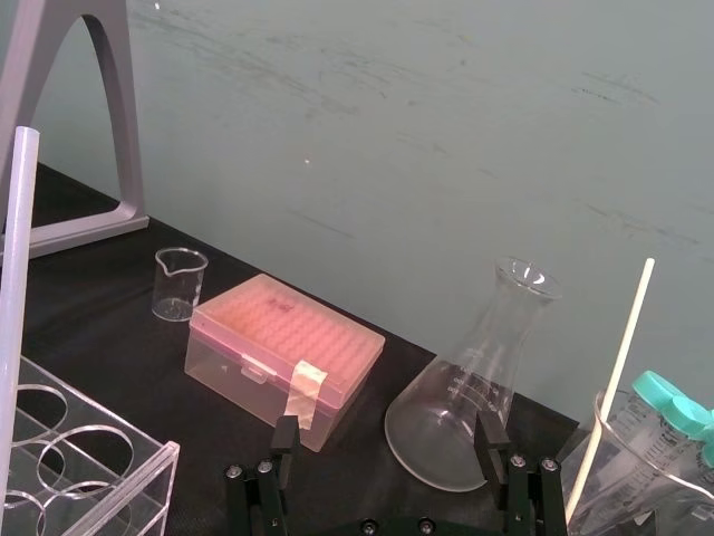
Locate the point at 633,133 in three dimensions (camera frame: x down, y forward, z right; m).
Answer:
(-0.174, 0.535, 0.334)

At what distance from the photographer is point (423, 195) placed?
25.50 inches

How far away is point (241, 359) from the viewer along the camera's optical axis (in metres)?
0.28

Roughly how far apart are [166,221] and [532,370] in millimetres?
693

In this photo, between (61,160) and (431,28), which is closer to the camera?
(431,28)

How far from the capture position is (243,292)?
1.065ft

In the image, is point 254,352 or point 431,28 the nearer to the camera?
point 254,352

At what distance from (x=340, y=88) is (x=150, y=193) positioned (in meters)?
0.42

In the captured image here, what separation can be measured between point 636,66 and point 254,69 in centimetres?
51.8

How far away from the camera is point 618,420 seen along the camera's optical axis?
0.28 meters

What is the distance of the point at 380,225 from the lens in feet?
2.24

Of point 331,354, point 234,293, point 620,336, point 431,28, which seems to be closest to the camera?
point 331,354

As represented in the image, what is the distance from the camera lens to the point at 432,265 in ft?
2.22

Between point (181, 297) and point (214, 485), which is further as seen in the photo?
point (181, 297)

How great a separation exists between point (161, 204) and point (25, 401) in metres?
0.63

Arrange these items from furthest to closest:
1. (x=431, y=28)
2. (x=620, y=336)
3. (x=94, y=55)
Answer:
(x=94, y=55) > (x=620, y=336) > (x=431, y=28)

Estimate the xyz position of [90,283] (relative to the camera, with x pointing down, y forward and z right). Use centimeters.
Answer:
(0.7, 36.1, -22.4)

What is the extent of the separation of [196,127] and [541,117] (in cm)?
54.1

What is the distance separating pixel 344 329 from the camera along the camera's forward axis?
1.069ft

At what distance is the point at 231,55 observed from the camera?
67.5cm

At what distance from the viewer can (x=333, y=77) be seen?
2.085 ft

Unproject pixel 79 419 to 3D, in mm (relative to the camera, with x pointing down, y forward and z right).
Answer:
(79, 238, -154)

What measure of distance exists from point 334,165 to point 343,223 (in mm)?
91
